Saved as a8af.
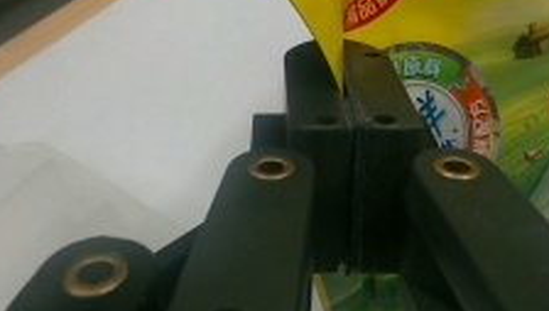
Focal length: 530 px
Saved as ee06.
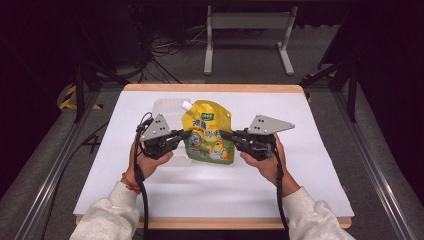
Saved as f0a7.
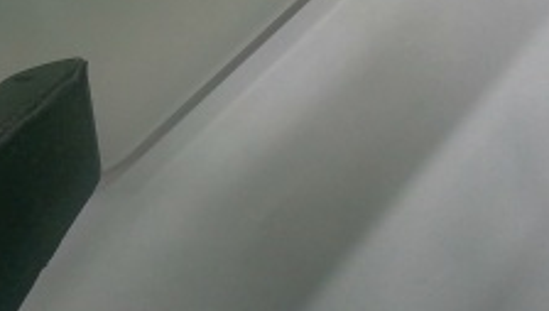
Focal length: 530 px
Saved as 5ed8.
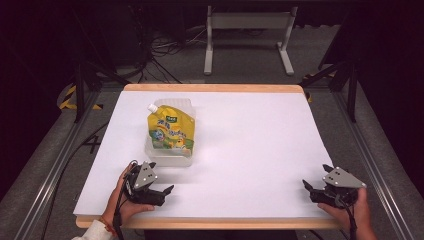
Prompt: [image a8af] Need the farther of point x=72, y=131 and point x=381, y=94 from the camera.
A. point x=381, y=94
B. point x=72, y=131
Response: B

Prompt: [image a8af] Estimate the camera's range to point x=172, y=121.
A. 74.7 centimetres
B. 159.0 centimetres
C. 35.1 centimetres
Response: C

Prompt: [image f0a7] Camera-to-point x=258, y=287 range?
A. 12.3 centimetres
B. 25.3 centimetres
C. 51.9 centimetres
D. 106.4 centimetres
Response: A

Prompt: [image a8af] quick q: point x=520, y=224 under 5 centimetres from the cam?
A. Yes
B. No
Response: B

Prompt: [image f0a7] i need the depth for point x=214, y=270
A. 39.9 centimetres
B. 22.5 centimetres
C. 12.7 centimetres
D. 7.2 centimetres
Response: C

